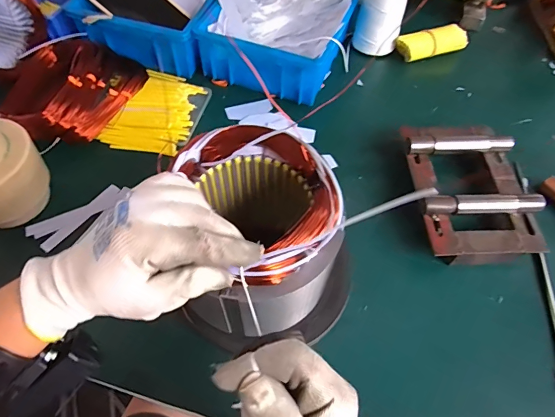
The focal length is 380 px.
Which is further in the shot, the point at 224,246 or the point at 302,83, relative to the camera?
the point at 302,83

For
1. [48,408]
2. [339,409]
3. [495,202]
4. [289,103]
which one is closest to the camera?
[339,409]

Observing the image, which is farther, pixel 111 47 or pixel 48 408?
pixel 48 408

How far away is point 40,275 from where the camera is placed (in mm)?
259

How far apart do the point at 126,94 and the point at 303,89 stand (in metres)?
0.260

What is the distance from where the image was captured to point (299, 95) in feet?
1.900

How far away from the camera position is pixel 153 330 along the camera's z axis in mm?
427

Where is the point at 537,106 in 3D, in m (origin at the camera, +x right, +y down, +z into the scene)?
(0.413, -0.162, 0.610)

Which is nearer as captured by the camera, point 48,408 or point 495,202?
point 495,202

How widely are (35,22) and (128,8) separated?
0.140m

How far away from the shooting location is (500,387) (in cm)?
39.0

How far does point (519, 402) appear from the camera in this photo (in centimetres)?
38.3

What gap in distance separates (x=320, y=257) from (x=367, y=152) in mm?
293

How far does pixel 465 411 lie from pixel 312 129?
1.280ft

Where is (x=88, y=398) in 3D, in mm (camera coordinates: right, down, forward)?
(-525, 526, 1067)

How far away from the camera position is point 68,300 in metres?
0.250

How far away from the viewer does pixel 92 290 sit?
0.243 metres

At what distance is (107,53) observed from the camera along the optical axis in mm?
579

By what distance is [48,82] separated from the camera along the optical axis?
598 millimetres

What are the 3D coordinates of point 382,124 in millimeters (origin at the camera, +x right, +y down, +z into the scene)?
(159, -127, 581)

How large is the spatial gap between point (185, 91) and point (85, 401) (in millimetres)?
939

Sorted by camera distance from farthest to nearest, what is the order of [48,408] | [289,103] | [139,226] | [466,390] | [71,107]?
[48,408] → [289,103] → [71,107] → [466,390] → [139,226]

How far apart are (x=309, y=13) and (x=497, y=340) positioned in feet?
1.731
